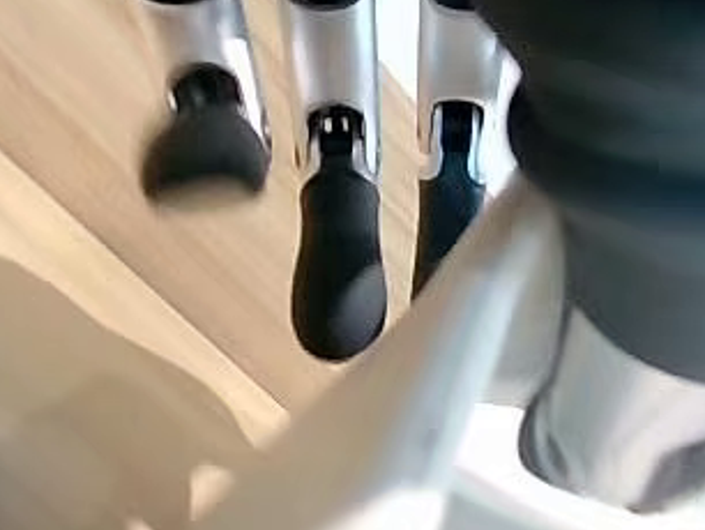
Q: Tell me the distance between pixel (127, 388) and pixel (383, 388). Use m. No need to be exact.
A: 0.06 m.
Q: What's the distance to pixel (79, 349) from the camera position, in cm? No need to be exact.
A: 11 cm.
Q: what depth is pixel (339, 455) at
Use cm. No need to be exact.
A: 7 cm.
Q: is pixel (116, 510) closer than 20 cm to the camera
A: Yes.
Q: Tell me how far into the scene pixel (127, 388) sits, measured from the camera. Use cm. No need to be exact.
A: 11 cm.
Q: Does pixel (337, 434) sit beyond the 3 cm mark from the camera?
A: Yes.
